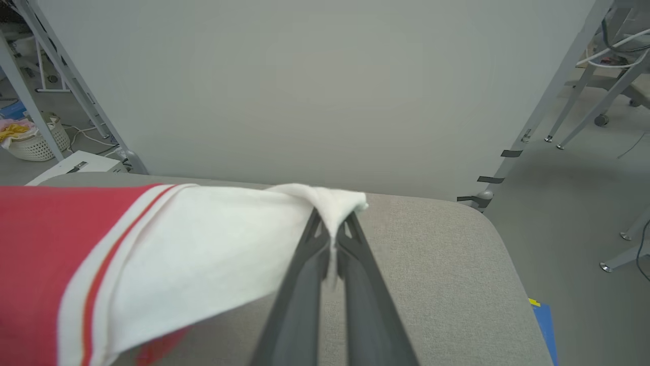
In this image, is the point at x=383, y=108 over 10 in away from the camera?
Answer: Yes
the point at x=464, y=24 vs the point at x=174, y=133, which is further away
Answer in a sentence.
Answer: Seen from the camera, of the point at x=464, y=24 and the point at x=174, y=133 the further one is the point at x=174, y=133.
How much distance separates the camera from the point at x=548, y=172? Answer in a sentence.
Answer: In this image, the depth of the point at x=548, y=172 is roughly 47.9 in.
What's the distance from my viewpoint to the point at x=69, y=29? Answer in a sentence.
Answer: Judging by eye, the point at x=69, y=29 is 22.5 in from the camera.
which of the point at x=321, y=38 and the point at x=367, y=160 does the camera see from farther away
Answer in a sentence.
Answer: Comparing the point at x=367, y=160 and the point at x=321, y=38, the more distant object is the point at x=367, y=160.
